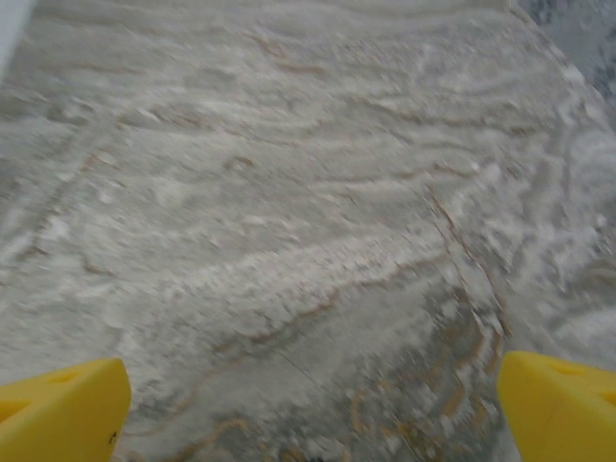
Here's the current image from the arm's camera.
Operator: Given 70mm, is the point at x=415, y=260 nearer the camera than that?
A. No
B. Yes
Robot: A.
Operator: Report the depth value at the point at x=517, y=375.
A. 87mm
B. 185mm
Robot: A.
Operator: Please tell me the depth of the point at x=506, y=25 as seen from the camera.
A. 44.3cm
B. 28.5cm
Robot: B.
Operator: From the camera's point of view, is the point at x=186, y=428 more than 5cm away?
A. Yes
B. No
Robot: A.
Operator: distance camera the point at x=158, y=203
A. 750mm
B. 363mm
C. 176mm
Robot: C.
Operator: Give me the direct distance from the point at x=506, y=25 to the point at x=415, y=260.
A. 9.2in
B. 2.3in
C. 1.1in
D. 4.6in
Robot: A.
